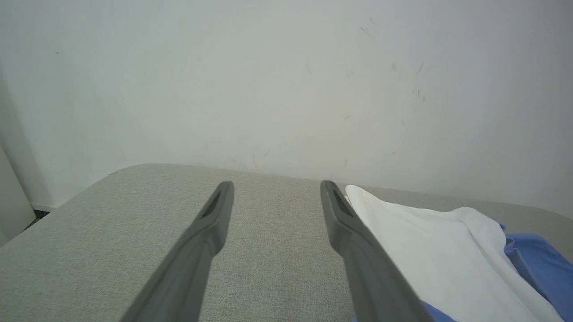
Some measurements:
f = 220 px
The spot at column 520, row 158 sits 23.7 inches from the camera.
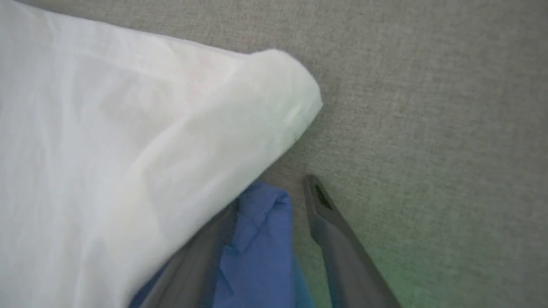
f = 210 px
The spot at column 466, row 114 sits 3.6 inches from the camera.
